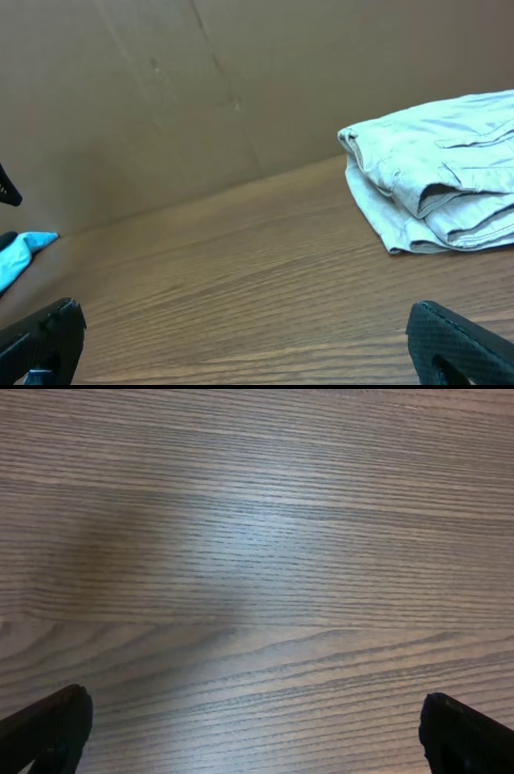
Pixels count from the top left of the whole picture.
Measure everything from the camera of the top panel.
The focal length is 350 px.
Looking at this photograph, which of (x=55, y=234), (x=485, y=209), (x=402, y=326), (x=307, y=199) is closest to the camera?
(x=402, y=326)

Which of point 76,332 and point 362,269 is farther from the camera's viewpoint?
point 362,269

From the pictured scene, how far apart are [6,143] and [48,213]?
0.164m

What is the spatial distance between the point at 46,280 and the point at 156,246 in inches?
8.57

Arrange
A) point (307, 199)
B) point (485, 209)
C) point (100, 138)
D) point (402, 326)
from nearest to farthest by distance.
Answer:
point (402, 326) < point (485, 209) < point (307, 199) < point (100, 138)

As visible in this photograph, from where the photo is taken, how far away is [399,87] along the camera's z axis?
572 mm

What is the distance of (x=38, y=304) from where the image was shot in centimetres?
53.3

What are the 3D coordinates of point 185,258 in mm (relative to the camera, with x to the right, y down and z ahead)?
(-103, 95, 497)

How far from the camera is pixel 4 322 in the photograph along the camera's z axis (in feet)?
1.702

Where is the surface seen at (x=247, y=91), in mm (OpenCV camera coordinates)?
(-16, -172, 589)

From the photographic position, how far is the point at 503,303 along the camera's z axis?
0.275 m

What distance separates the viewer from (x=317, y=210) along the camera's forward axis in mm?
486

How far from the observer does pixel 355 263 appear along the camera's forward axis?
0.370m

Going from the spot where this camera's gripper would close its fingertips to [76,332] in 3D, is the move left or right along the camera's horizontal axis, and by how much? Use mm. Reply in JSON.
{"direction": "left", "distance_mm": 45}

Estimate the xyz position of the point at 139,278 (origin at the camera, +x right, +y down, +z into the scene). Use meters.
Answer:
(-0.169, 0.124, 0.494)

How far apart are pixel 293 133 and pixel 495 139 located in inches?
11.91

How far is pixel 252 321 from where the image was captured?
13.69 inches

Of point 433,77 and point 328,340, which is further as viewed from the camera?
point 433,77

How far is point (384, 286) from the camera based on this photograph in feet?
1.088

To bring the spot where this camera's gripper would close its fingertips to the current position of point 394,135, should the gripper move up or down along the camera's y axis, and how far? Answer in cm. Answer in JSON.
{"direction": "up", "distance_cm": 10.9}

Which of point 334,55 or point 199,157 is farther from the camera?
point 199,157

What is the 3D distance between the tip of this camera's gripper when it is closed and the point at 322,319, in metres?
0.249

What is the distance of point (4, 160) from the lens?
67.3 centimetres

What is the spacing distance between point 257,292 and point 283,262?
51mm

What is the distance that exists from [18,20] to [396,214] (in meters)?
0.645

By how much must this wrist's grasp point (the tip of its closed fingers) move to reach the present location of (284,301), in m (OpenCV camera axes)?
(0.031, 0.077, 0.264)

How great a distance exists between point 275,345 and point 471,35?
533mm
